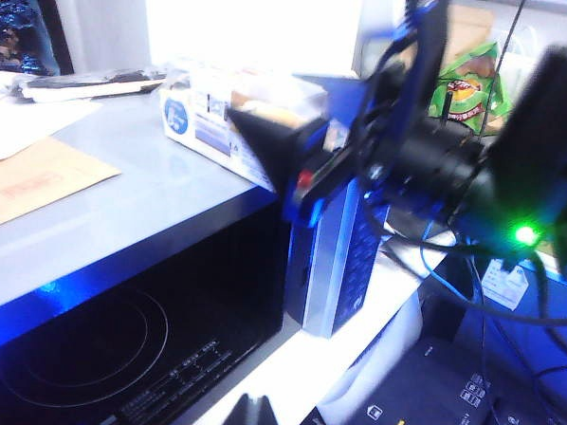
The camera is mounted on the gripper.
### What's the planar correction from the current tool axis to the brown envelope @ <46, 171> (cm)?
Move the gripper 16.3 cm left and 2.9 cm down.

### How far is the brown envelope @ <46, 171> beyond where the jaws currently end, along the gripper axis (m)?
Still 0.210 m.

